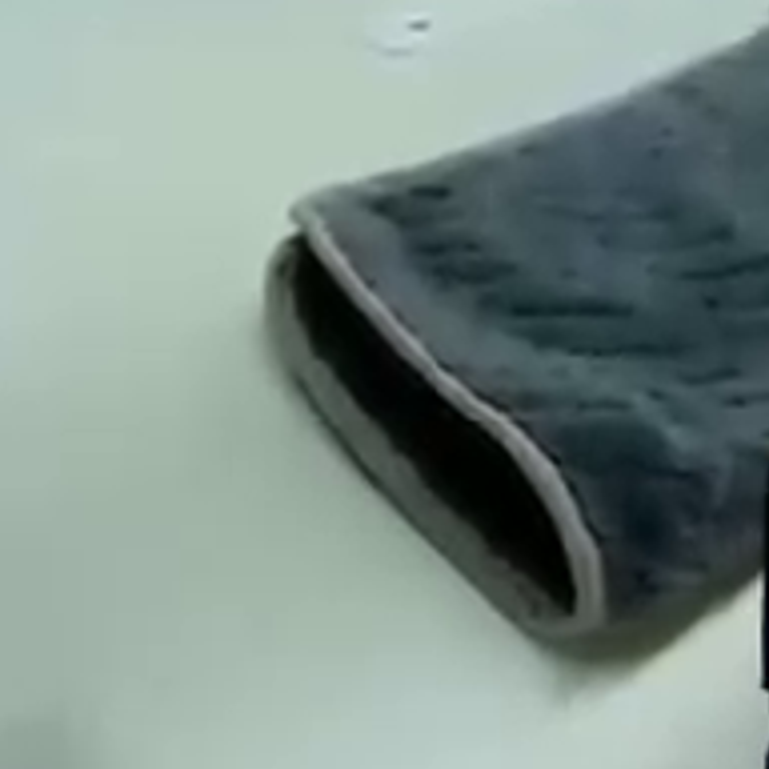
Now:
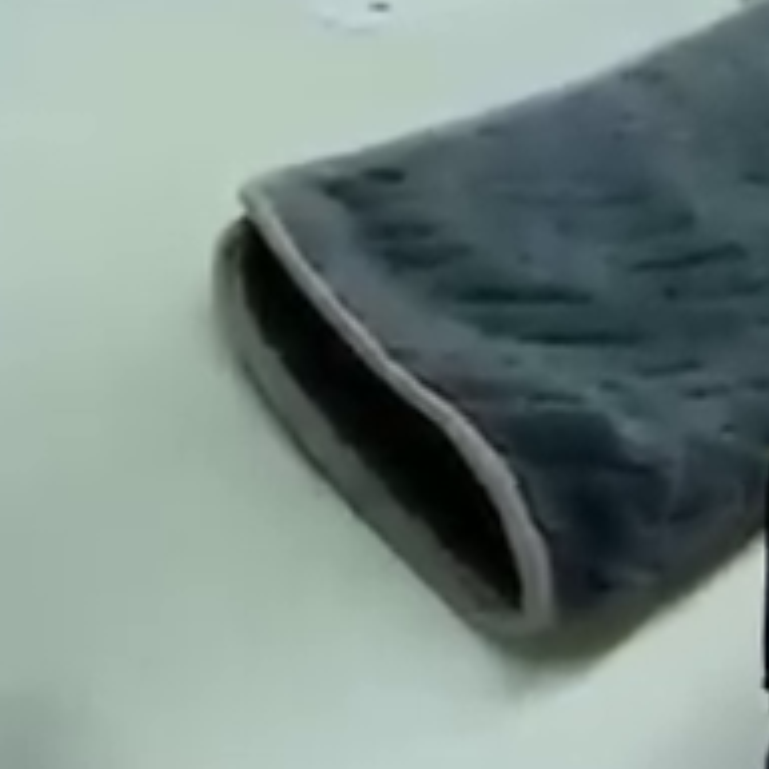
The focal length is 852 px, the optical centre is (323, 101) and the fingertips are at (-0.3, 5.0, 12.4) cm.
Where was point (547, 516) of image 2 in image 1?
[599, 522]
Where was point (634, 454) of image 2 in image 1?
[679, 460]
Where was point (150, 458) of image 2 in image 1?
[199, 471]
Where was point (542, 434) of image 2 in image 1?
[592, 442]
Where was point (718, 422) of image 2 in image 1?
[760, 429]
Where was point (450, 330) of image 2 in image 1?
[500, 343]
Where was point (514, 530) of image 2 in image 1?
[568, 536]
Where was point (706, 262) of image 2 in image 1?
[745, 273]
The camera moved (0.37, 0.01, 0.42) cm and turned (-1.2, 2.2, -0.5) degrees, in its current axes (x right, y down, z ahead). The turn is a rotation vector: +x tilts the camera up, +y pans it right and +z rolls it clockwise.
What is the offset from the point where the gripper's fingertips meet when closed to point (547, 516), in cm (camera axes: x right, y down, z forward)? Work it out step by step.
Same point in image 1: (599, 522)
Lens distortion: too large to triangulate
Estimated depth ≈ 13.8 cm
Right of the camera ≈ 4.1 cm
Down from the camera ≈ 7.6 cm
From the fingertips = (right, down, depth) - fingertips = (4.1, 7.6, 13.8) - (-0.3, 5.0, 12.4) = (4.4, 2.6, 1.4) cm
Between the fingers? no
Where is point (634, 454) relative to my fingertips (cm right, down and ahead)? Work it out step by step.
Same point in image 1: (679, 460)
Lens distortion: too large to triangulate
Estimated depth ≈ 14.9 cm
Right of the camera ≈ 6.1 cm
Down from the camera ≈ 6.9 cm
From the fingertips = (right, down, depth) - fingertips = (6.1, 6.9, 14.9) - (-0.3, 5.0, 12.4) = (6.4, 1.9, 2.5) cm
Between the fingers? no
